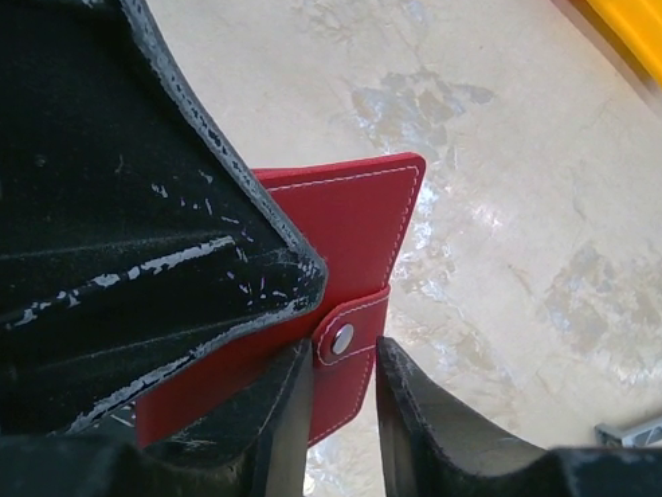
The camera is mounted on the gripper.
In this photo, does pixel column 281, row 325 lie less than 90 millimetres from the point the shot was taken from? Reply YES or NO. NO.
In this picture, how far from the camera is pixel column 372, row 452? Along the camera's viewing axis, pixel column 372, row 452 is 394 millimetres out.
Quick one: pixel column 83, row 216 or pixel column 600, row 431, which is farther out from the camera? Of the two, pixel column 600, row 431 and pixel column 83, row 216, the farther is pixel column 600, row 431.
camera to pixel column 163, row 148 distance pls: The distance between the lens and pixel column 163, row 148 is 85 millimetres.
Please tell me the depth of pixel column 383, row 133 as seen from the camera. The picture puts pixel column 383, row 133 at a depth of 394 millimetres.
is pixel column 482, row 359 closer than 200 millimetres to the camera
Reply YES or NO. NO.
